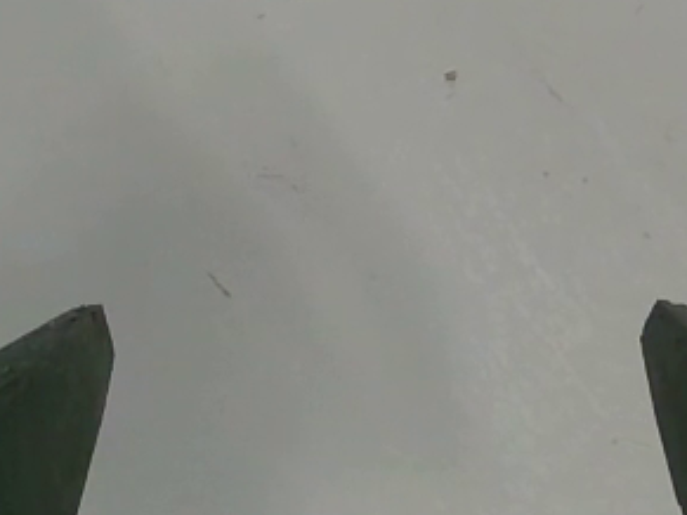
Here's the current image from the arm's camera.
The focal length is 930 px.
**Question:** Say the depth of the surface at (499, 81). Report lengths in m. Tell me briefly.
**Answer:** About 0.317m from the camera.

**Question:** So how far away from us is the surface at (298, 161) in this picture? Report lengths in m. Tell me briefly.
**Answer:** Maybe 0.310m.

**Question:** Compute the depth of the surface at (43, 468) in camera coordinates. Report lengths in m. Answer in a sentence.
**Answer:** The surface at (43, 468) sits about 0.125m away.

